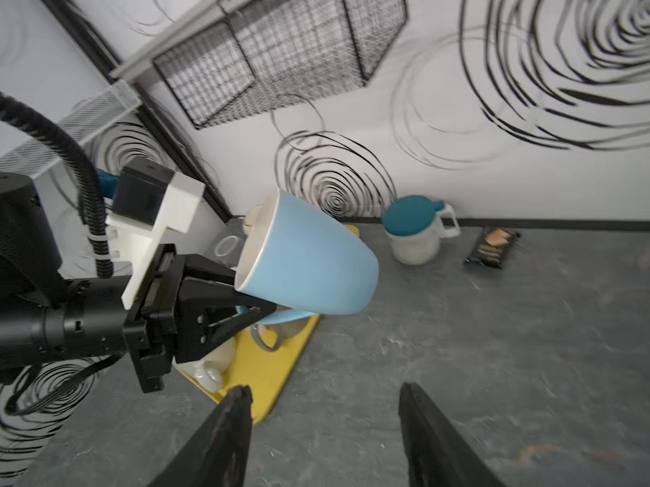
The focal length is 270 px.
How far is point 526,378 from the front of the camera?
12.13 inches

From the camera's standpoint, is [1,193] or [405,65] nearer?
[1,193]

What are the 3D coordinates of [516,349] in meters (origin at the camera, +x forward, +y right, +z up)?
(0.329, 0.231, -0.120)

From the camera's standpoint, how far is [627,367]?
281 mm

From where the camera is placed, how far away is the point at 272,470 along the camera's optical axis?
351 mm

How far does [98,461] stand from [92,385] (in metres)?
0.248

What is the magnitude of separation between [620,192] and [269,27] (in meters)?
0.538

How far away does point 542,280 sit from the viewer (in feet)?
1.209

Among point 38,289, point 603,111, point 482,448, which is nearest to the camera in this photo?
point 38,289

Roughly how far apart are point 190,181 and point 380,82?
1.166 ft

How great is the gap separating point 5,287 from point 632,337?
549 mm

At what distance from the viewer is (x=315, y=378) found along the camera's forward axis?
40.8 cm

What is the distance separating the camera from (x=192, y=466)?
0.059 meters

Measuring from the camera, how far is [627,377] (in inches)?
10.88

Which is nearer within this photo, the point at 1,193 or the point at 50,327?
the point at 1,193

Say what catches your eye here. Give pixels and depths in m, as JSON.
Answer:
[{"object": "yellow tray", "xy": [277, 370], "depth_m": 0.439}, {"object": "blue mug", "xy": [315, 261], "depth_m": 0.194}]

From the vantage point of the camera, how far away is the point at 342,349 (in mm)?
422

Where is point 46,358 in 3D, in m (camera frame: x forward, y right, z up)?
(0.190, -0.195, -0.075)
